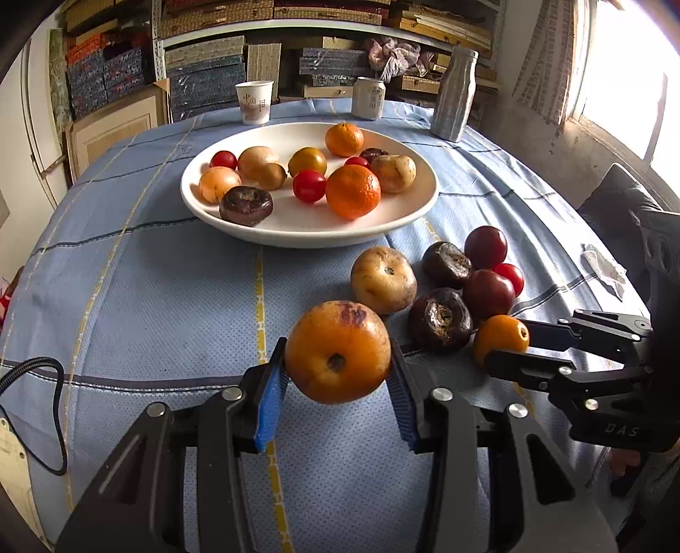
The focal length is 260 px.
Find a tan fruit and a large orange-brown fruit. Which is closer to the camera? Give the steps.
Tan fruit: pixel (383, 279), depth ~ 15.4 cm
Large orange-brown fruit: pixel (338, 351), depth ~ 9.2 cm
Depths: 9.2 < 15.4
Closer: large orange-brown fruit
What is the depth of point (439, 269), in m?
0.176
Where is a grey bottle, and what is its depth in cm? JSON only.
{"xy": [455, 94], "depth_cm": 36.8}
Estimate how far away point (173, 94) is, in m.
0.838
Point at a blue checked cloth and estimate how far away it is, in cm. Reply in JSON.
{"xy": [149, 277], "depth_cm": 17.3}
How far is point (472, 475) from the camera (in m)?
0.042
